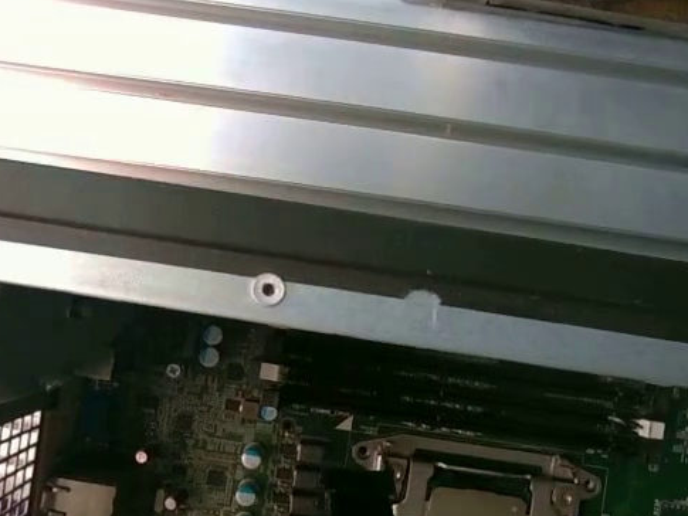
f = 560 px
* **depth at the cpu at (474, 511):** 8.8 inches
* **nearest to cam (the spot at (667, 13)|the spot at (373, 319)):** The spot at (373, 319)
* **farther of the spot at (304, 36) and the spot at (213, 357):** The spot at (304, 36)
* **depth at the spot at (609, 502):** 9.2 inches
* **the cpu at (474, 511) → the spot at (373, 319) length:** 6.9 inches
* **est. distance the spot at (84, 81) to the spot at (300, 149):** 4.1 inches
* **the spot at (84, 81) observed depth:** 10.0 inches
